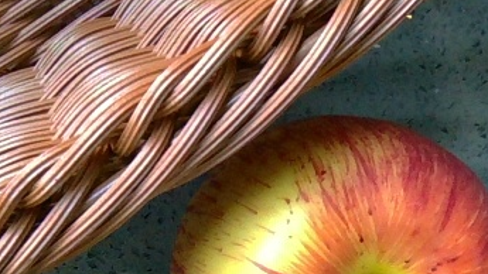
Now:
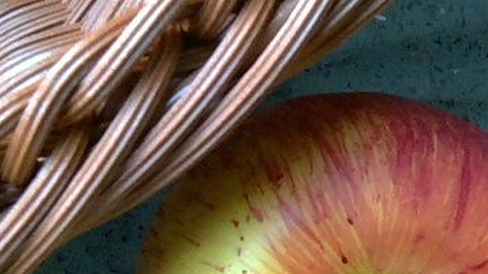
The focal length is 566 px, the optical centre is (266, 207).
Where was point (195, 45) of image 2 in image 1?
[245, 66]
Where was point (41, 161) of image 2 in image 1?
[143, 141]
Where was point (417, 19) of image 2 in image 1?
[406, 47]
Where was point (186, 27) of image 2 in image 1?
[239, 54]
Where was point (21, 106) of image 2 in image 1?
[133, 103]
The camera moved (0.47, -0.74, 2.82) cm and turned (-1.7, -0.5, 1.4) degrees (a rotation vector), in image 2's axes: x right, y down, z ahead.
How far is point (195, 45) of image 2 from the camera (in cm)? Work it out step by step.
Match in image 1: (245, 66)
Lens distortion: small
Corrected for the turn = (245, 66) rotated by (1.7, 0.5, -1.4) degrees = (246, 49)
Disparity in x = 246 − 195 = 51 px
Pixels from centre = 246 − 266 = -20 px
Depth = (focal length × move right − pixels from centre × move ahead) / disparity = (566 × 0.47 − (-20) × 2.82) / 51 = (266.02 − (-56.4)) / 51 = 322.42 / 51 = 6.3 cm
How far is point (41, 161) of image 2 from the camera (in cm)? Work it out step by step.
Match in image 1: (143, 141)
Lens distortion: small
Corrected for the turn = (143, 141) rotated by (1.7, 0.5, -1.4) degrees = (146, 127)
Disparity in x = 146 − 41 = 105 px
Pixels from centre = 146 − 266 = -120 px
Depth = (focal length × move right − pixels from centre × move ahead) / disparity = (566 × 0.47 − (-120) × 2.82) / 105 = (266.02 − (-338.4)) / 105 = 604.42 / 105 = 5.8 cm
